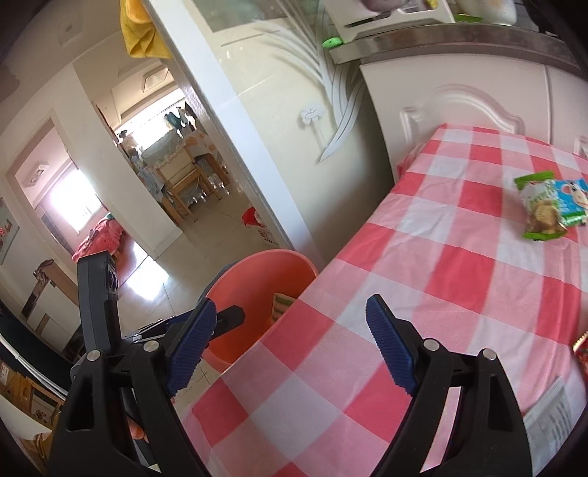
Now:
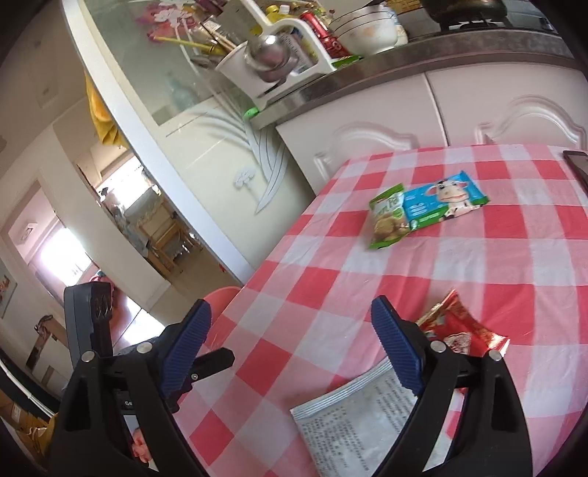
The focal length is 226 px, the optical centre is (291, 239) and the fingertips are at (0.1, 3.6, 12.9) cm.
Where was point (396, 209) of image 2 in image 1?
[555, 199]
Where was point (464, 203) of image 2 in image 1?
out of view
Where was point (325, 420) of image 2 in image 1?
out of view
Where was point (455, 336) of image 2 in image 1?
out of view
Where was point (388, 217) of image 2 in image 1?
[549, 205]
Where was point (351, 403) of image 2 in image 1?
out of view
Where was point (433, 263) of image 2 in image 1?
[579, 272]
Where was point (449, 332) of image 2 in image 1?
out of view
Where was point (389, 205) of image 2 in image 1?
[548, 191]
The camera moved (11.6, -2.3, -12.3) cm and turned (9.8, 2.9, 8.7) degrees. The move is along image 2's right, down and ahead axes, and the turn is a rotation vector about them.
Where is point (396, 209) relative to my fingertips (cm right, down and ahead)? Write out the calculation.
In image 1: (555, 199)
Lens distortion: too large to triangulate
Estimated depth ≈ 23.5 cm
Right of the camera ≈ 12.0 cm
Down from the camera ≈ -3.4 cm
From the fingertips = (right, down, depth) − fingertips = (12.0, -3.4, 23.5) − (0.1, 3.6, 12.9) = (11.9, -7.0, 10.6) cm
Is that point where the fingertips would close? no
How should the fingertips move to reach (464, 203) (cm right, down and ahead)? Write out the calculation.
In image 1: out of view, so can't triangulate
Estimated depth ≈ 20.1 cm
Right of the camera ≈ 20.0 cm
Down from the camera ≈ -4.2 cm
From the fingertips = (right, down, depth) − fingertips = (20.0, -4.2, 20.1) − (0.1, 3.6, 12.9) = (19.9, -7.8, 7.2) cm
Is that point where the fingertips would close? no
